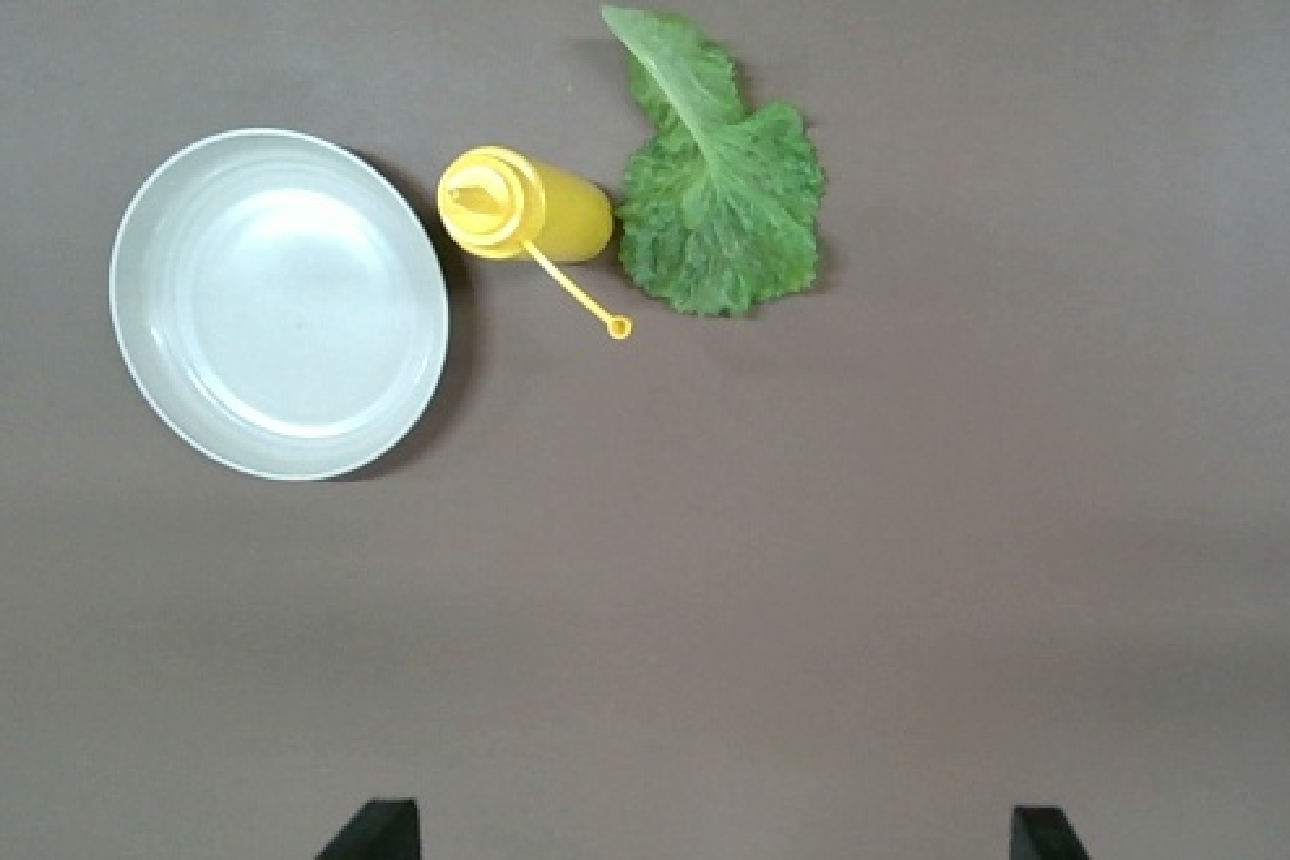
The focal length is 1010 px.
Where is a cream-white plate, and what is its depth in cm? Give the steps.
Location: (277, 290)
Opposite edges: (278, 131), (278, 478)
Size in pixels = 478 - 131 = 347 px
Physical size ≈ 19.7 cm
Distance = focal length × physical size / size in pixels = 1010 × 19.7 / 347 = 57.3 cm
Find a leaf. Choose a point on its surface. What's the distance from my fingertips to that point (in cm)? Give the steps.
Where the fingertips would meet: at (724, 830), depth ≈ 16.4 cm
Leaf: at (723, 191), depth ≈ 54.6 cm
Ahead = object depth - fingertip depth = 54.6 - 16.4 = 38.2 cm
Right of the fingertips ≈ -2.6 cm
Down from the fingertips ≈ -20.7 cm
Total distance = √(ahead² + right² + down²) = √(38.2² + (-2.6)² + (-20.7)²) = 43.5 cm
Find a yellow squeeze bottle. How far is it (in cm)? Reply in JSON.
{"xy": [509, 204], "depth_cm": 42.7}
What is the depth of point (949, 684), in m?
0.614
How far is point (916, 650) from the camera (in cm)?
61.1
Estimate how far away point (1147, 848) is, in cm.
62.7
